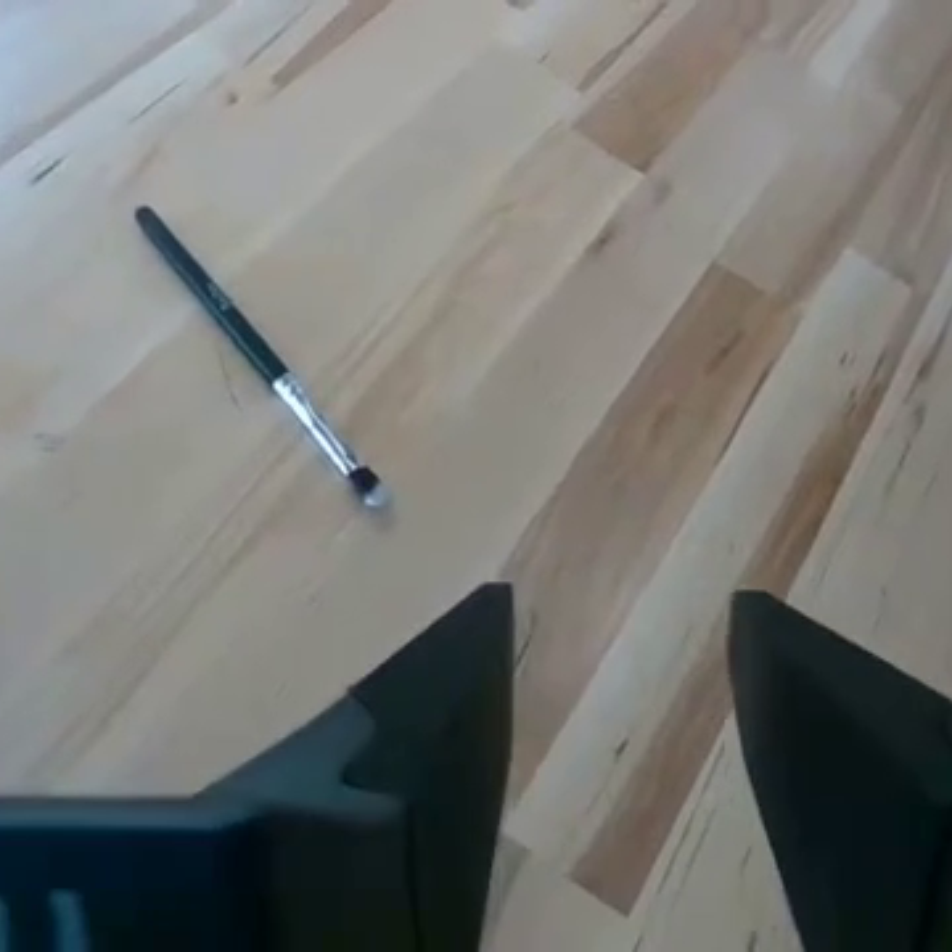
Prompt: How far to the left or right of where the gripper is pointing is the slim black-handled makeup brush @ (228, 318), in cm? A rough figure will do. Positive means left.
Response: +12

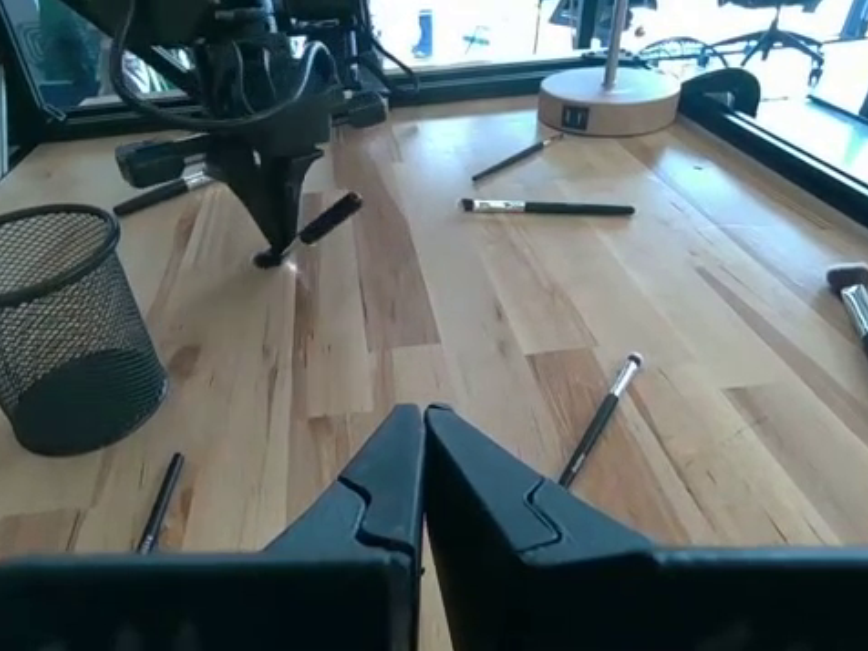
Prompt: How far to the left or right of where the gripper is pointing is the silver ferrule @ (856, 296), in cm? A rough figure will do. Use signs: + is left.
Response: -27

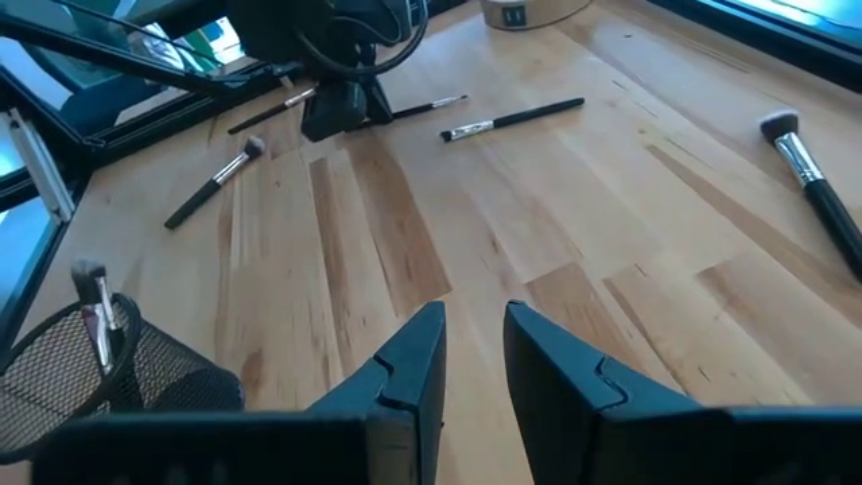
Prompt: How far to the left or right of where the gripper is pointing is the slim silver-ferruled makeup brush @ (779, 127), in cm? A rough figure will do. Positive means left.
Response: -22

